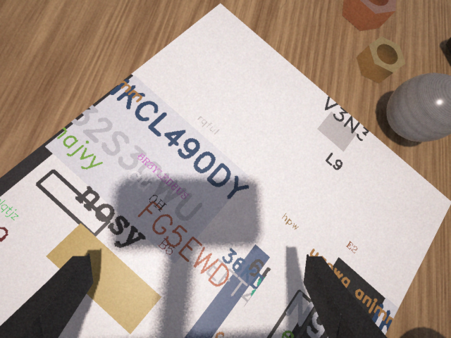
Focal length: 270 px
| remaining TCP advance to the nut at (368, 13) | 11.0 cm |
| the sheet of paper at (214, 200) lateral position vs fingertips | 0.7 cm right |
| the sheet of paper forward separation from the fingertips along the tool axis | 3.7 cm |
| tool-frame planar TCP move to the nut at (375, 65) | 11.8 cm right; 9.4 cm up |
| in-plane offset from the gripper's centerline to the ball | 12.7 cm right; 6.8 cm up |
| the spot at (59, 65) from fingertips, gripper axes | 8.3 cm left; 9.2 cm up; 6.5 cm forward |
| the nut at (368, 13) in-plane TCP correction | 11.8 cm right; 13.2 cm up |
| the spot at (443, 205) left or right of hand | right |
